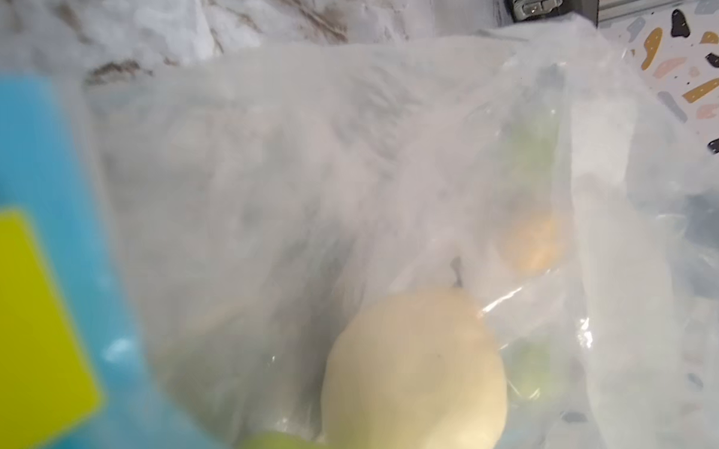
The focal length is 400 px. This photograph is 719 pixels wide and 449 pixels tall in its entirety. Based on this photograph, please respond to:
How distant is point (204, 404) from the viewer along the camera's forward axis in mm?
124

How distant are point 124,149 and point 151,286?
3.5 cm

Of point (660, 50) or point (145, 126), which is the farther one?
point (660, 50)

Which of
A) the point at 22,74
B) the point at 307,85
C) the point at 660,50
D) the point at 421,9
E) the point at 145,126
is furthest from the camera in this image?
the point at 660,50

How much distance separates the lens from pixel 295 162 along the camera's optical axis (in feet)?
0.53

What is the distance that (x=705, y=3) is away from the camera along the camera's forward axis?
72.7cm

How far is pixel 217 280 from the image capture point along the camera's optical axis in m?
0.13

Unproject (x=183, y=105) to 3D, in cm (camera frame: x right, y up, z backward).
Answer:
(-5.2, 3.2, -12.1)

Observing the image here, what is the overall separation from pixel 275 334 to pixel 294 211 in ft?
0.15

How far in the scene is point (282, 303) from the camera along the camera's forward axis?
154mm

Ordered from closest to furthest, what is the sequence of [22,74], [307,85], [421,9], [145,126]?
[22,74] < [145,126] < [307,85] < [421,9]

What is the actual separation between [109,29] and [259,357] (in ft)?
0.34

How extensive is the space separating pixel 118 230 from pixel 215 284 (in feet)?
0.11

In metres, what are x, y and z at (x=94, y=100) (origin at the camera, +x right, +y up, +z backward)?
(-0.065, 0.028, -0.101)

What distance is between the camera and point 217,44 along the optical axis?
132mm

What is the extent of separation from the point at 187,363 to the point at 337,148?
10.6 cm

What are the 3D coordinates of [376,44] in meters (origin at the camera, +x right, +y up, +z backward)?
(0.008, 0.084, -0.215)

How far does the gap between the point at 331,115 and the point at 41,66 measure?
108mm

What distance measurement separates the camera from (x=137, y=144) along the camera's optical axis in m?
0.11

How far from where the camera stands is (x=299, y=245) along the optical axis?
0.16 metres

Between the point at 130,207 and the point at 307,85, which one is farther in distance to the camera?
the point at 307,85

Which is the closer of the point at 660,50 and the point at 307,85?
the point at 307,85

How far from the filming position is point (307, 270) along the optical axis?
16.7 cm
